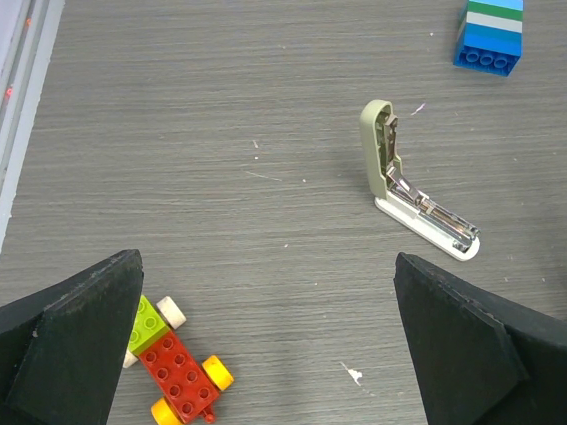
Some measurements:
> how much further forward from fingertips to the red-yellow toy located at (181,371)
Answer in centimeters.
3.4 centimetres
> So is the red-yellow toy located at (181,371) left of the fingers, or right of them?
left
